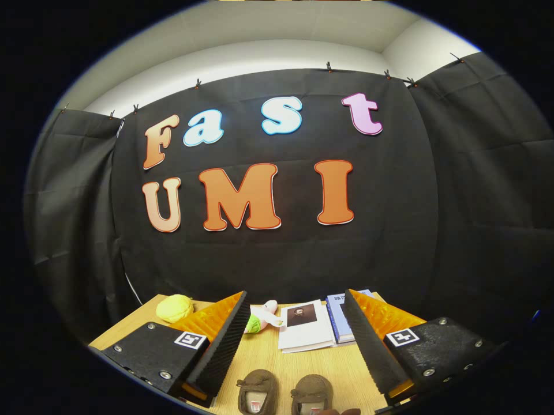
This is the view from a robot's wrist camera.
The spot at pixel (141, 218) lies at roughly 90.1 cm from the camera.
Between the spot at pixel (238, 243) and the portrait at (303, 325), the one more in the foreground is the portrait at (303, 325).
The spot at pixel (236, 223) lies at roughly 81.0 cm from the camera.
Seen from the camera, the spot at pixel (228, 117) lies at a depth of 82.5 cm.
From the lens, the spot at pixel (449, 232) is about 61.5 cm away.
